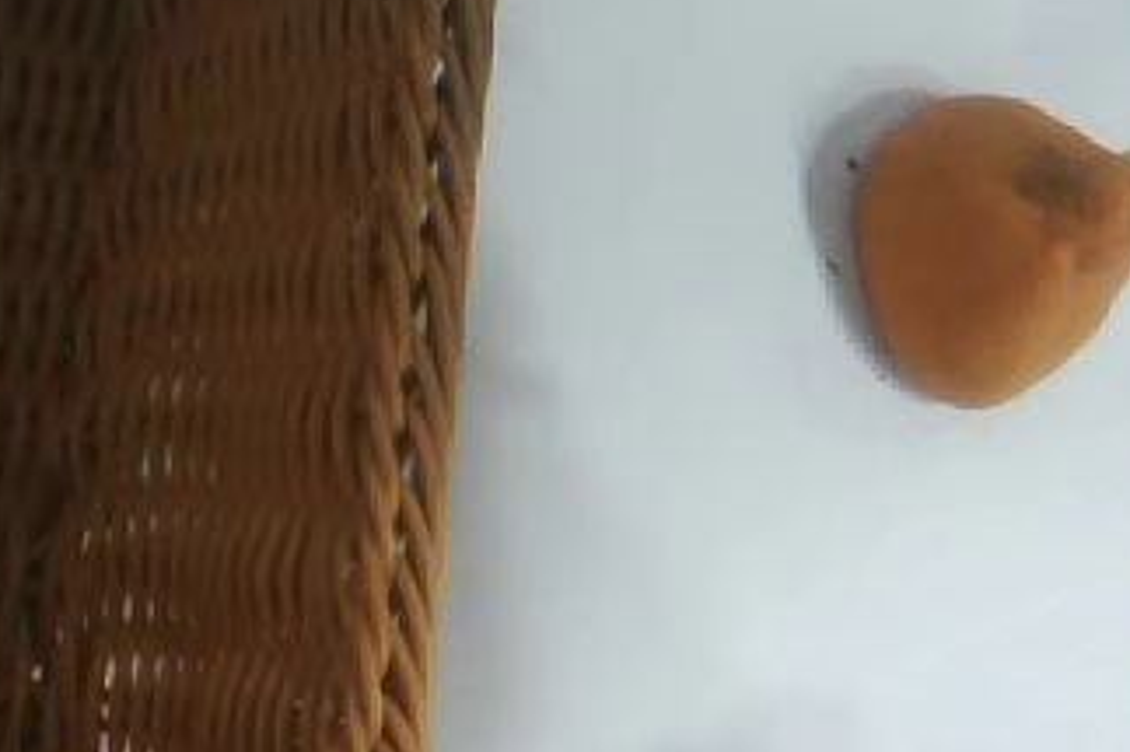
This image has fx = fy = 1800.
Input: Find the distance between the orange and the camera.
1) 9.0 inches 2) 17.8 inches 3) 35.3 inches 4) 69.9 inches
Output: 2
Input: Grasp planning: width of the orange?
1) 2.8 inches 2) 5.5 inches
Output: 1
Input: Give me the depth of the basket.
1) 7.5 inches 2) 12.1 inches 3) 4.7 inches
Output: 2
